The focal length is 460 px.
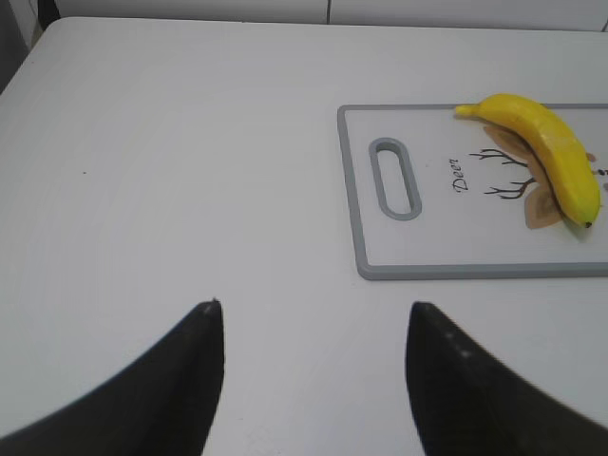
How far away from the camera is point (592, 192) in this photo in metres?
0.416

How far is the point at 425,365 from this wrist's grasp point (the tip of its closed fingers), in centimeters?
2.9

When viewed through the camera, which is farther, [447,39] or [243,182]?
[447,39]

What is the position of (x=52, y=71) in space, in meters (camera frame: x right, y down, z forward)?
(-0.310, -0.174, 0.574)

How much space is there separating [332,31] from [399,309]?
16.80 inches

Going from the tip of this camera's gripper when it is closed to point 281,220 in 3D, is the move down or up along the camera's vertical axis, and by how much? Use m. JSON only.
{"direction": "up", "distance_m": 0.026}

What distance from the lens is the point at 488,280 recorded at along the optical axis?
1.309ft

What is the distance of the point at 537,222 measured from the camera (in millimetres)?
433

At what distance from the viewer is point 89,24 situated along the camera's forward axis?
64.5cm

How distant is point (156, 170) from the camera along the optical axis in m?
0.472

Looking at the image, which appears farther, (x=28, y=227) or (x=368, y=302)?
(x=28, y=227)

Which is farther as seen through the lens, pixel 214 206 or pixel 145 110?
pixel 145 110

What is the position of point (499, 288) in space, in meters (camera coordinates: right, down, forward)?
(0.162, 0.062, 0.394)

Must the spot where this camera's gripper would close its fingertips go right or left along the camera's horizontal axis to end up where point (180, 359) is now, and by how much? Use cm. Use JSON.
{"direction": "left", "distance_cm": 2.6}

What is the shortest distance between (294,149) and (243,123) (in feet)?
0.236

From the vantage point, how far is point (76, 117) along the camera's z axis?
20.48 inches

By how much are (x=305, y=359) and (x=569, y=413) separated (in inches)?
11.49

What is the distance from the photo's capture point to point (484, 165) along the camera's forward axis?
47.8 centimetres

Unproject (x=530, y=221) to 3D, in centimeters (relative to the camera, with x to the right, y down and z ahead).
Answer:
(20.7, 0.7, 43.3)

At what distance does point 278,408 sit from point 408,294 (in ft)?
0.456

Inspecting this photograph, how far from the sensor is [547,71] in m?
0.596

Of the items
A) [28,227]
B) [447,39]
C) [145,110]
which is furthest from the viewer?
[447,39]

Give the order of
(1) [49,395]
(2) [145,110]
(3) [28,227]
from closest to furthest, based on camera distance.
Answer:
1. (1) [49,395]
2. (3) [28,227]
3. (2) [145,110]

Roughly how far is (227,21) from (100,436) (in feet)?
2.214

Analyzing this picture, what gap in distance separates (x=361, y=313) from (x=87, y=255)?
239 millimetres

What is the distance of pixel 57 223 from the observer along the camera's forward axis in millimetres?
426

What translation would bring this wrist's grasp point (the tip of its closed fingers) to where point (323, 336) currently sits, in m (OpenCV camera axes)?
(0.011, 0.063, 0.243)
